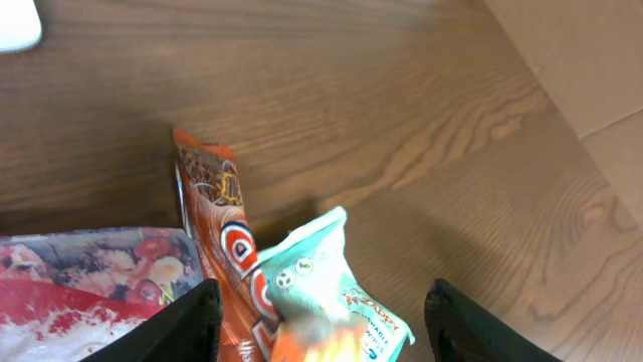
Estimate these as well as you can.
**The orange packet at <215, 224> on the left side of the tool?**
Yes

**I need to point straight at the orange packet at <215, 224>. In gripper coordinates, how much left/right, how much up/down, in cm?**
Left 6.5 centimetres; down 3.9 centimetres.

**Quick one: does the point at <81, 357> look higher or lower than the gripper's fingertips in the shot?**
Lower.

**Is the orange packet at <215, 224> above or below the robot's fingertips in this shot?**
Above.

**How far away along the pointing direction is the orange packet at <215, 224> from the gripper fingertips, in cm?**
9.6 centimetres.

